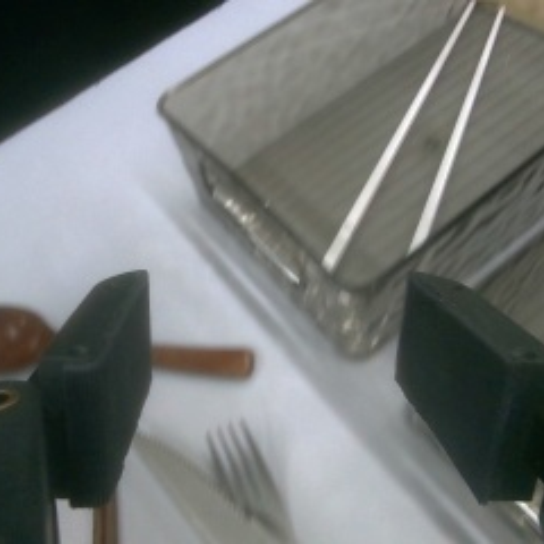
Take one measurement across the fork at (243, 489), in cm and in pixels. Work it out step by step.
Real size ≈ 2.0 cm
Opposite edges: (229, 496), (270, 477)
Size in pixels = √((270 - 229)² + (496 - 477)²) = 45 px
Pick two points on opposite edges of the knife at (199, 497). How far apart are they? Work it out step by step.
Real size ≈ 1.8 cm
Opposite edges: (184, 515), (213, 483)
Size in pixels = √((213 - 184)² + (515 - 483)²) = 43 px
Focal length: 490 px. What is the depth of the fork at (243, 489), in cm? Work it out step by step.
Distance = focal length · real size / size in pixels = 490 · 2.0 / 45 = 21.8 cm
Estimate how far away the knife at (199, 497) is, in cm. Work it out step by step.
Distance = focal length · real size / size in pixels = 490 · 1.8 / 43 = 20.5 cm
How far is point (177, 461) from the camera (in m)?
0.226
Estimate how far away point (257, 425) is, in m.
0.238
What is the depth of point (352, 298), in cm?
18.5
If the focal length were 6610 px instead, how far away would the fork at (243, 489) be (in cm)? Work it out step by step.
Distance = focal length · real size / size in pixels = 6610 · 2.0 / 45 = 293.8 cm
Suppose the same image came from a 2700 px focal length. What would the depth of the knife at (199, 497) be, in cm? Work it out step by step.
Distance = focal length · real size / size in pixels = 2700 · 1.8 / 43 = 113.0 cm
